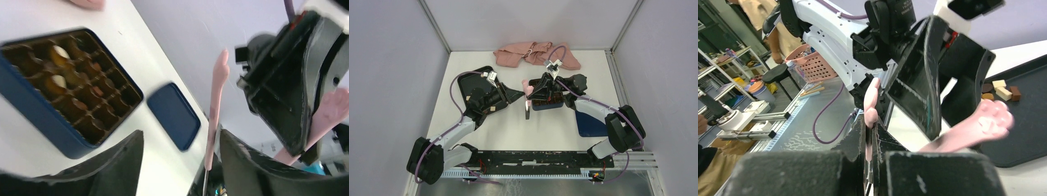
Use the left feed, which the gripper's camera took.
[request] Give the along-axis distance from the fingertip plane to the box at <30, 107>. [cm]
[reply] About 8.9 cm
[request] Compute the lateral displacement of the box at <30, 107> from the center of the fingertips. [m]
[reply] 0.208 m to the left
